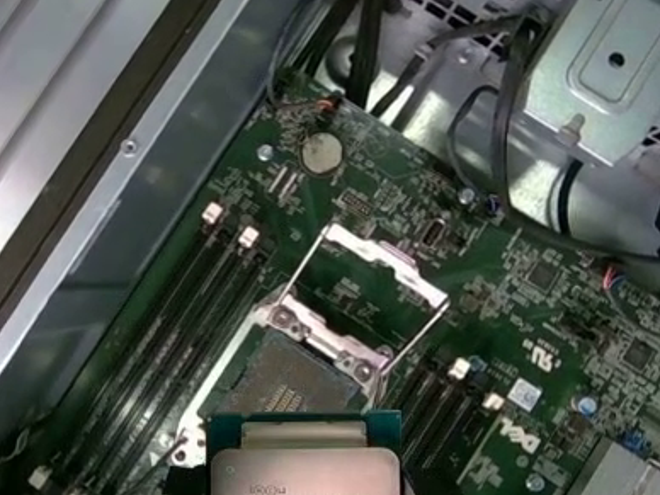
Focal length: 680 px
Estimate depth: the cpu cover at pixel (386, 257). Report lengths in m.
0.278

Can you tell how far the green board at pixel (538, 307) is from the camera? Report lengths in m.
0.337

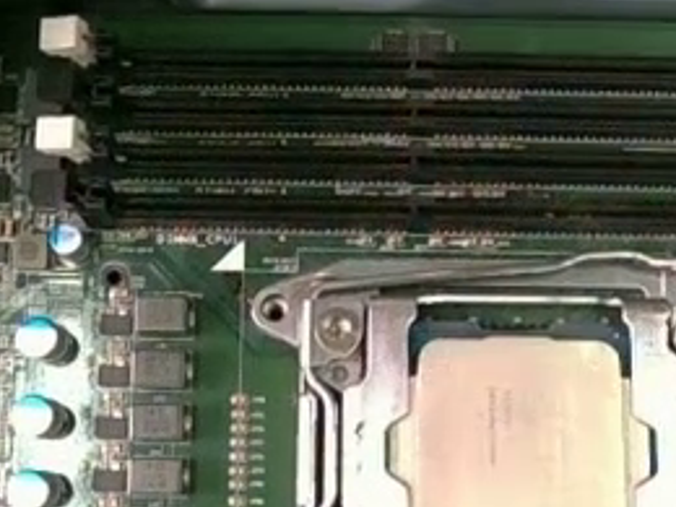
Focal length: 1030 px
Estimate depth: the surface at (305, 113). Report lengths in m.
0.209

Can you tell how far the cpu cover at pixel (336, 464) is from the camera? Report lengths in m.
0.192

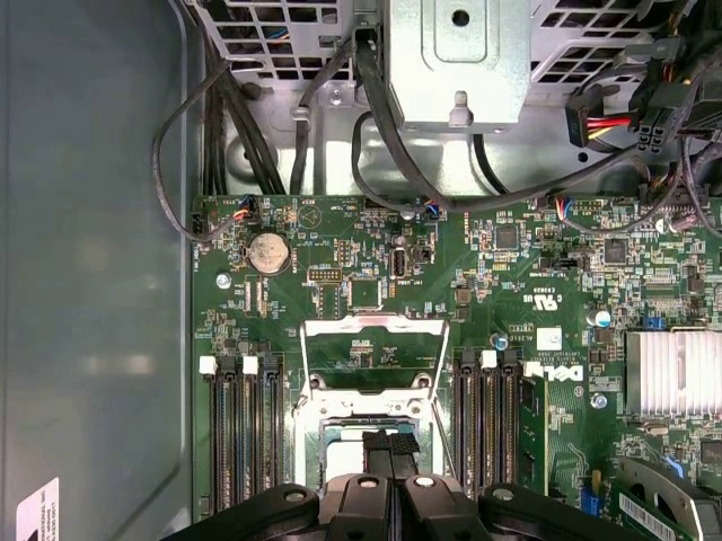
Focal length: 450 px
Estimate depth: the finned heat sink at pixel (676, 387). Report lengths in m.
0.220

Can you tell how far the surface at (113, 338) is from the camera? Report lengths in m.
0.158

